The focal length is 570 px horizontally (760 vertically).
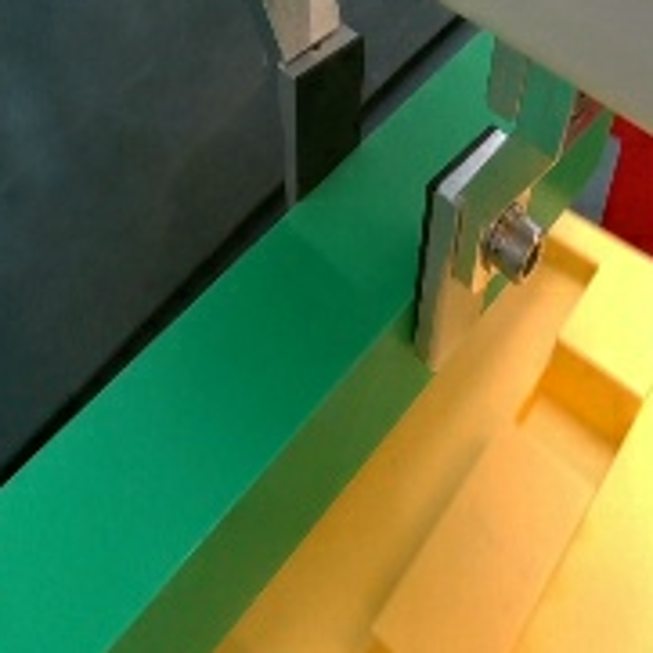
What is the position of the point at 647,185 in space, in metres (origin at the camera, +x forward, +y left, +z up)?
(0.252, -0.144, 0.047)

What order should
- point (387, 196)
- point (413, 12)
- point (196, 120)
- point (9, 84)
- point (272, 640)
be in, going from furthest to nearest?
point (413, 12) → point (196, 120) → point (9, 84) → point (272, 640) → point (387, 196)

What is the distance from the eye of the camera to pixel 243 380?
0.117 m

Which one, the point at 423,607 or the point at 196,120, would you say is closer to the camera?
the point at 423,607

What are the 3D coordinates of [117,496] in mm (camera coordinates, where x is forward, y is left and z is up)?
(106, 39, -24)

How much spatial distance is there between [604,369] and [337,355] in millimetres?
118

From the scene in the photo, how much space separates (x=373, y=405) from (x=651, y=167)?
7.33 inches

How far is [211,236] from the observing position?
12.24 inches

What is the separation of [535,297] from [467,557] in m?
0.094

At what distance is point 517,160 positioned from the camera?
0.110m

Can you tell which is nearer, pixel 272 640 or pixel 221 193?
pixel 272 640

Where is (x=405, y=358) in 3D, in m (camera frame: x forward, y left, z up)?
(0.137, -0.019, -0.006)

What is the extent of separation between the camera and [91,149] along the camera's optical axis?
0.283 meters

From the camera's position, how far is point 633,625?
0.158m

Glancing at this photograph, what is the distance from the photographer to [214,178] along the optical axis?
31.2cm

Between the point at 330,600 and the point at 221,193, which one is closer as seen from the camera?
the point at 330,600

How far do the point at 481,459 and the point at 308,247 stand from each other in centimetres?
8.5

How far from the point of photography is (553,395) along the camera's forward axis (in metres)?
0.212

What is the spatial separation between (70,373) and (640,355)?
246 mm

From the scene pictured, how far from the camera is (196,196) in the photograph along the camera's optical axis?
0.307 meters

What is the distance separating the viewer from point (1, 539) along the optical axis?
10.3 centimetres

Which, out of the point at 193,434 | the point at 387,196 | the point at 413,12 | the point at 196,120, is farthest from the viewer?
the point at 413,12

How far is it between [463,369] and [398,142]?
84 mm
